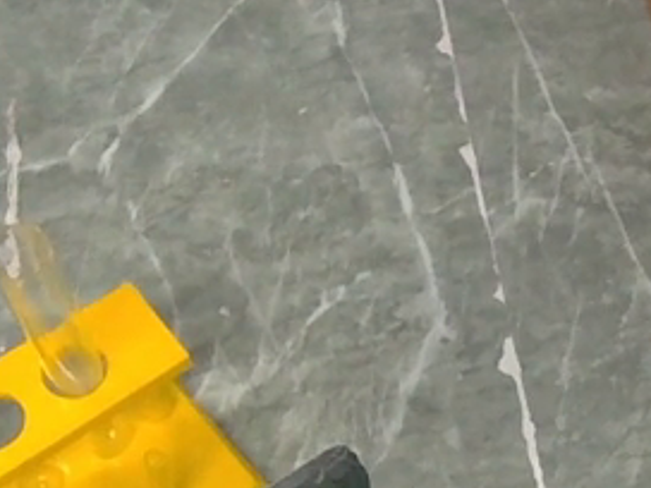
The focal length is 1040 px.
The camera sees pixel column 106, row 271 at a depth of 526 millimetres.
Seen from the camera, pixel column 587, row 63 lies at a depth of 596 millimetres.
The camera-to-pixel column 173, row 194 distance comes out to 547 millimetres.
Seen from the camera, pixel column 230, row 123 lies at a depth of 568 millimetres.
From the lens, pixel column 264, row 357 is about 505 millimetres away.
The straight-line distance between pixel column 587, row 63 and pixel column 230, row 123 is 203 millimetres.
